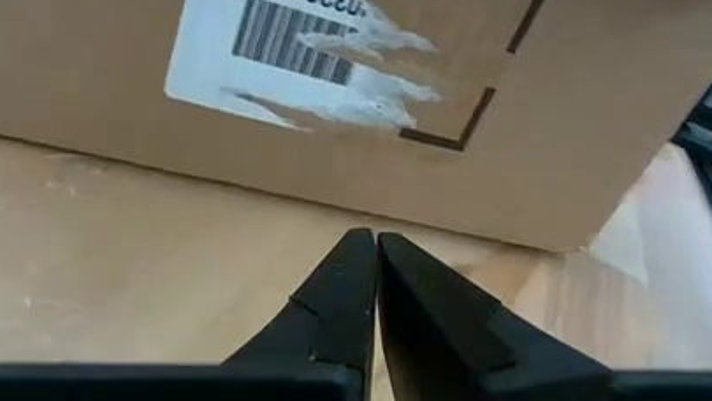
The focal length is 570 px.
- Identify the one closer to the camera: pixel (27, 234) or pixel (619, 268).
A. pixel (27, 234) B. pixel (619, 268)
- A.
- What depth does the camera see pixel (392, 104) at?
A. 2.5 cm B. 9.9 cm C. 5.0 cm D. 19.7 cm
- D.
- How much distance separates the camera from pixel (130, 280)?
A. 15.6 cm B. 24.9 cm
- A.
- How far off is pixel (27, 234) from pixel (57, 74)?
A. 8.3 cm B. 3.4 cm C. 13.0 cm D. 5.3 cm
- D.
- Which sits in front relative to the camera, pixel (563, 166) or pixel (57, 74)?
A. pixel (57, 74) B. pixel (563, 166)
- A.
